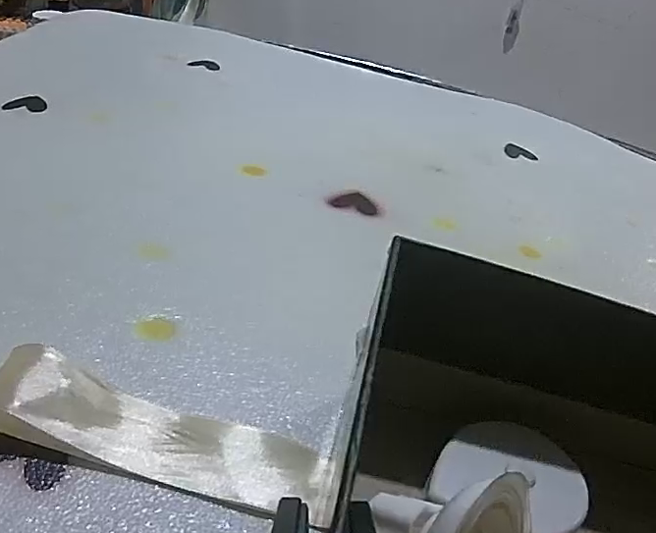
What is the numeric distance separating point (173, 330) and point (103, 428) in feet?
0.21

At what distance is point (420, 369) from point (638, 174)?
1.368 feet

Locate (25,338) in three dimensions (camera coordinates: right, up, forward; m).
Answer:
(-0.112, -0.025, 0.254)

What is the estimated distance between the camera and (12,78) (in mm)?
464

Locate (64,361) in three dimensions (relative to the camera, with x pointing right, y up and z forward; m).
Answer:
(-0.087, -0.030, 0.230)

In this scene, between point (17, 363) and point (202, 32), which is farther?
point (202, 32)

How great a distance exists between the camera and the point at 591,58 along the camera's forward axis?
1.26 metres

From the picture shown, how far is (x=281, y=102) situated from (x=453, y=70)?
0.88 metres

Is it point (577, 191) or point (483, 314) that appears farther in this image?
point (577, 191)

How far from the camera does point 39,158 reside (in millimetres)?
374

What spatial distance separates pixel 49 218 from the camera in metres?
0.33

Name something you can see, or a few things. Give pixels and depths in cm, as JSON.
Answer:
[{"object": "cream ribbon strip", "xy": [134, 426], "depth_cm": 22.5}]

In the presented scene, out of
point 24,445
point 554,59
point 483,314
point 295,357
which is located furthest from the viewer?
point 554,59

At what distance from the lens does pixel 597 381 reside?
24.3 cm

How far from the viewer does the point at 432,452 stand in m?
0.24

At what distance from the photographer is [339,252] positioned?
0.35m

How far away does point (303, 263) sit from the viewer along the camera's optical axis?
13.30 inches

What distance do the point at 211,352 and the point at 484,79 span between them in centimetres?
115.8
